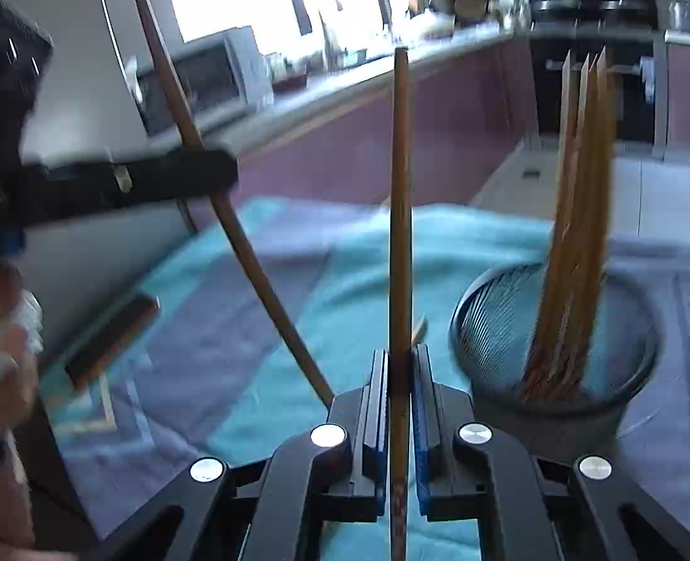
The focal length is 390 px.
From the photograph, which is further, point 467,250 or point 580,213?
point 467,250

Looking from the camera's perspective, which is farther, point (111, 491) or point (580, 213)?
point (111, 491)

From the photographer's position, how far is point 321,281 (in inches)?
14.43

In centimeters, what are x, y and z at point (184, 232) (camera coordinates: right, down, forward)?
(-25.9, -7.4, 58.6)

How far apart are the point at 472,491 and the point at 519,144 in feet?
8.019

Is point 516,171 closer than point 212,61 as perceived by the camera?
No

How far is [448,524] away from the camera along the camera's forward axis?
170mm

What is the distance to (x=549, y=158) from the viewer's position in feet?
6.457

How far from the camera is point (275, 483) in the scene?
6.6cm

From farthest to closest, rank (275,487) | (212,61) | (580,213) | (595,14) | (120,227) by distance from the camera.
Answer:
(595,14) > (212,61) > (120,227) > (580,213) > (275,487)

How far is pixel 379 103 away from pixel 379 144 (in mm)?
121

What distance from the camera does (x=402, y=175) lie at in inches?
5.48

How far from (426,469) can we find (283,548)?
0.118 feet

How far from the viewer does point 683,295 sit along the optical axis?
213mm

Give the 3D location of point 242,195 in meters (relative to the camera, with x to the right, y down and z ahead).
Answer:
(-0.211, -0.169, 0.759)

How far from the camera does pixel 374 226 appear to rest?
41.4 centimetres

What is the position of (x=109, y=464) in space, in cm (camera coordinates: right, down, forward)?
(-20.4, 15.4, 26.0)

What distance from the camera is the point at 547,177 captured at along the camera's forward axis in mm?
1797

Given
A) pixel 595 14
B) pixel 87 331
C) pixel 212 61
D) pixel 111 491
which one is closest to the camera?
pixel 111 491

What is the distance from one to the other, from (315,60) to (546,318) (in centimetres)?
152.2

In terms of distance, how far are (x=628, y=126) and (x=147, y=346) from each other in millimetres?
2386

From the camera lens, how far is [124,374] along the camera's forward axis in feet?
1.138

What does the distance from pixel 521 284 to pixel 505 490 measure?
5.13 inches
